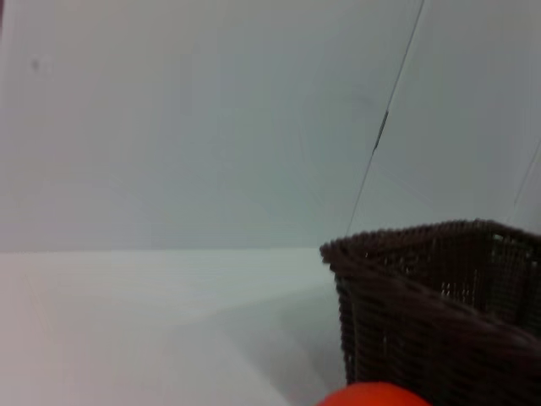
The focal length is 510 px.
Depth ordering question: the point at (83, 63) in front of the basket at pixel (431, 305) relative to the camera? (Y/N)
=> N
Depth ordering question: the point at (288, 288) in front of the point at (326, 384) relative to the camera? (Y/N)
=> N
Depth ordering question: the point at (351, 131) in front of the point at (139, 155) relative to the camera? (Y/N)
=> N
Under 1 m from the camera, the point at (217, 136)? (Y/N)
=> Y
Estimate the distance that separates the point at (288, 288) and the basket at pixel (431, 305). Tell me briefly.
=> Approximately 0.246 m.
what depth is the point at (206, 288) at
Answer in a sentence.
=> I'd estimate 0.483 m.
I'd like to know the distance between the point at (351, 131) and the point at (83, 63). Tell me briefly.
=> Around 0.293 m, point to point.
